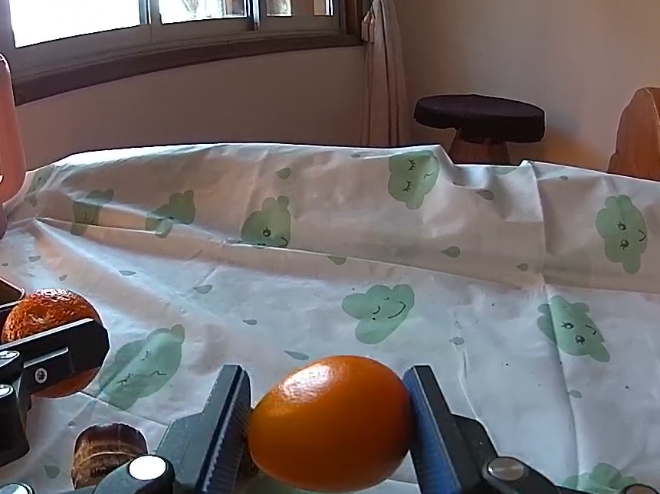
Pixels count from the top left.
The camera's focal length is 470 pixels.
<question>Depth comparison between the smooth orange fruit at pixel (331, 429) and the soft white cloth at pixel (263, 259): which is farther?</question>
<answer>soft white cloth</answer>
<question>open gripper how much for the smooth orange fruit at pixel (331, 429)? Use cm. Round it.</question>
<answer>4</answer>
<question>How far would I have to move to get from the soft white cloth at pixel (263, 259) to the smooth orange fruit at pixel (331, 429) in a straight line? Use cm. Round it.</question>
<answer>27</answer>
